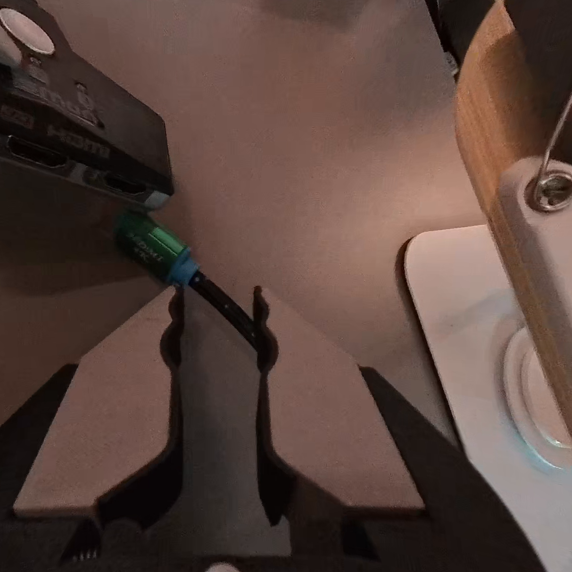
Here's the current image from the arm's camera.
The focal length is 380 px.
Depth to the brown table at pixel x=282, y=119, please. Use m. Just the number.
0.217
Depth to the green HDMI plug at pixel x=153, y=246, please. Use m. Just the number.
0.137
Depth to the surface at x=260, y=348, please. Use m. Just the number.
0.111
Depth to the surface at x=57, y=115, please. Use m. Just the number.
0.093
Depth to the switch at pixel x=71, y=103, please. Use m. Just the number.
0.099
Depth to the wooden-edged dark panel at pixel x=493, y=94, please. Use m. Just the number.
0.149
